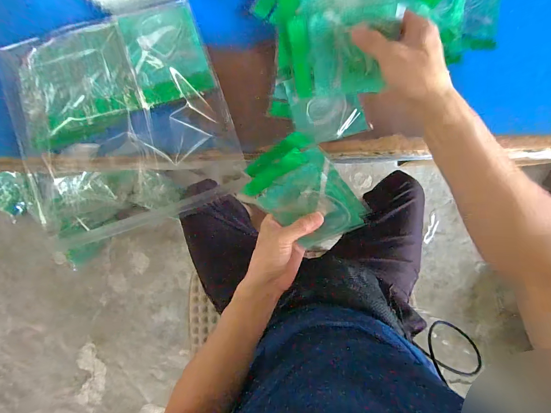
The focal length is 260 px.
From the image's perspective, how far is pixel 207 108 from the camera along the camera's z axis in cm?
38.9

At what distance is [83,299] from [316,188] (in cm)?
137.0

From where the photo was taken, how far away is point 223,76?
0.40 metres

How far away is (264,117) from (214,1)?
0.19m

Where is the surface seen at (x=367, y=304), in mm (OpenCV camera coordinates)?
(169, 181, 484)

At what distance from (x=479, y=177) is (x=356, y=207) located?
134 mm

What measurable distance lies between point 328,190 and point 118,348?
142.3 centimetres

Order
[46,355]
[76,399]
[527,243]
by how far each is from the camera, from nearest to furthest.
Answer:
[527,243]
[76,399]
[46,355]

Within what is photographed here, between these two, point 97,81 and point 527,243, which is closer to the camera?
point 527,243

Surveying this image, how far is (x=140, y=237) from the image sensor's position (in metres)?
1.32

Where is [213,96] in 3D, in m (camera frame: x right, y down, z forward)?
(-0.092, -0.164, 0.392)

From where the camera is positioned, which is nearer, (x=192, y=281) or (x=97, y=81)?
(x=97, y=81)

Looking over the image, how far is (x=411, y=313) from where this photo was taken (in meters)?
0.52

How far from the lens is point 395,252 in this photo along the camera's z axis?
59.6 cm

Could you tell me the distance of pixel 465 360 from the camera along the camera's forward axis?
97.5 cm

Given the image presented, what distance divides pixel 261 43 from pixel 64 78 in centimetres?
28.7

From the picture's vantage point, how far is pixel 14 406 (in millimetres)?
1227

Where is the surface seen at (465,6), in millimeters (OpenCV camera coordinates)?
(291, -305, 391)

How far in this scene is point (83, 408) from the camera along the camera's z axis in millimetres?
1126

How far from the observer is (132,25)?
371 millimetres

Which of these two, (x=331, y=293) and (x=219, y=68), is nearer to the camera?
(x=219, y=68)

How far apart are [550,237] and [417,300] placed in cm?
90.6

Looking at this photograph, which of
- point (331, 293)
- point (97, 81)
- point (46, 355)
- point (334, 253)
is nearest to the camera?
point (97, 81)
